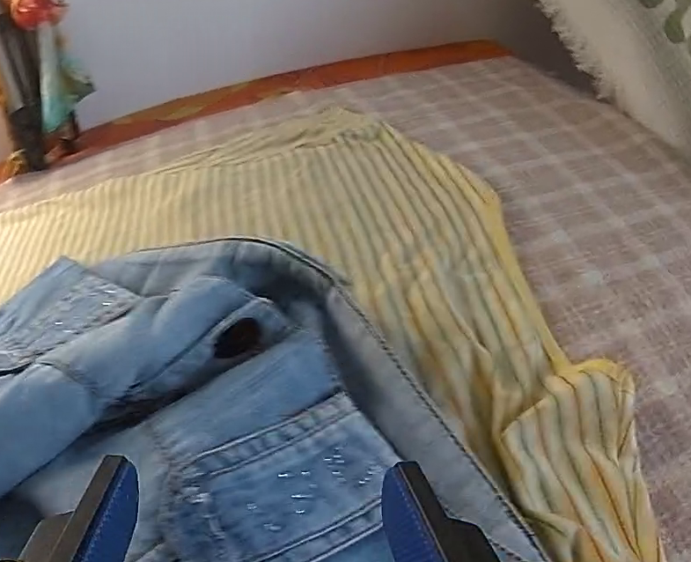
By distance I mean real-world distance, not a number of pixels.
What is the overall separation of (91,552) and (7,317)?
279 millimetres

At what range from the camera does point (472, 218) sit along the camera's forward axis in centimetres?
35.0

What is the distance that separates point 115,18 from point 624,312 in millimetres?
550

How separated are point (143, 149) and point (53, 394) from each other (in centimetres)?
33.3

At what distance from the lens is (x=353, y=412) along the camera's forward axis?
0.737 feet

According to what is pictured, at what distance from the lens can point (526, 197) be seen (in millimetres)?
373

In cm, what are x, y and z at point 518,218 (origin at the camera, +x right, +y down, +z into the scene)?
(11.7, -4.3, 35.6)

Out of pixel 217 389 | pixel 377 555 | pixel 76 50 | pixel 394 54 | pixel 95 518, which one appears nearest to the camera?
pixel 95 518

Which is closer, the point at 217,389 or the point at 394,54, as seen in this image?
the point at 217,389

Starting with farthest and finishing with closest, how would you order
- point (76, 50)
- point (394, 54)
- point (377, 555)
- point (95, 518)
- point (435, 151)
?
point (394, 54), point (76, 50), point (435, 151), point (377, 555), point (95, 518)

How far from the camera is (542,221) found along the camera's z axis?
13.89 inches

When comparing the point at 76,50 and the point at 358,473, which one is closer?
the point at 358,473

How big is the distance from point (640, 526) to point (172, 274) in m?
0.262

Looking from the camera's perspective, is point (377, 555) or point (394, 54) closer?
point (377, 555)

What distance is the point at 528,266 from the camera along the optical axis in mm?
323

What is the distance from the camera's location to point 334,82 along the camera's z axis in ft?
1.844

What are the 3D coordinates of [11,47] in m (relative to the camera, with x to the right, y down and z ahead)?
(-0.312, -0.239, 0.429)

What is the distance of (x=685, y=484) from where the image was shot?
21.1 centimetres

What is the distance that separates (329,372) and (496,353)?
90 mm

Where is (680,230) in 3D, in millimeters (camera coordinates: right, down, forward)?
(240, -41, 338)

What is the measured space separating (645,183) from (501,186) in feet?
0.403

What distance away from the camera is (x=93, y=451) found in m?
0.213

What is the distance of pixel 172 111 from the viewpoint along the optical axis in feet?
1.809
